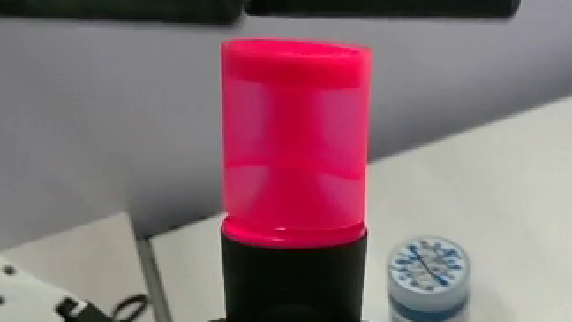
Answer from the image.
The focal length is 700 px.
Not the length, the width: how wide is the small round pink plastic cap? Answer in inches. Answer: 1.0
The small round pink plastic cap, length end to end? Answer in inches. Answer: 1.4
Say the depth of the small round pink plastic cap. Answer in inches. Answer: 4.4
